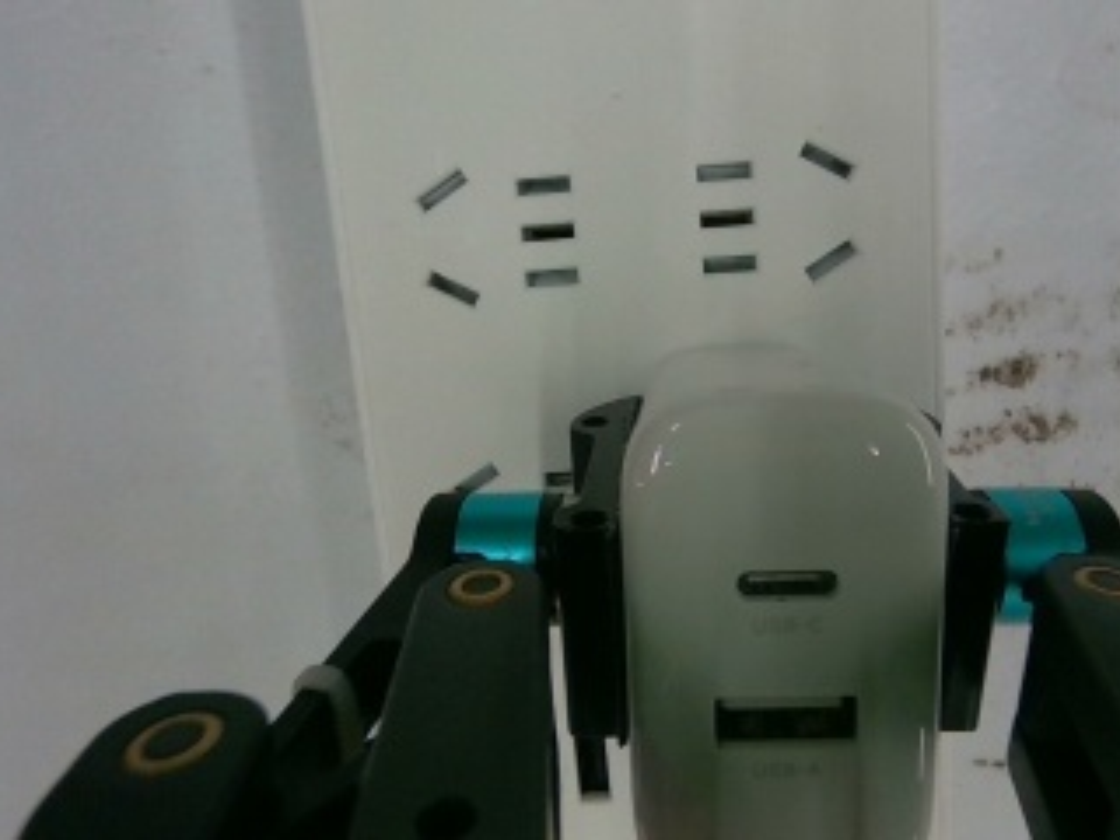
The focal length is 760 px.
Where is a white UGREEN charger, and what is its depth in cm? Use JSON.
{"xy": [785, 474], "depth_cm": 7.2}
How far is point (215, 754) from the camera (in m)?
0.054
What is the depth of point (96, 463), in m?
0.142
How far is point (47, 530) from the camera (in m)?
0.145
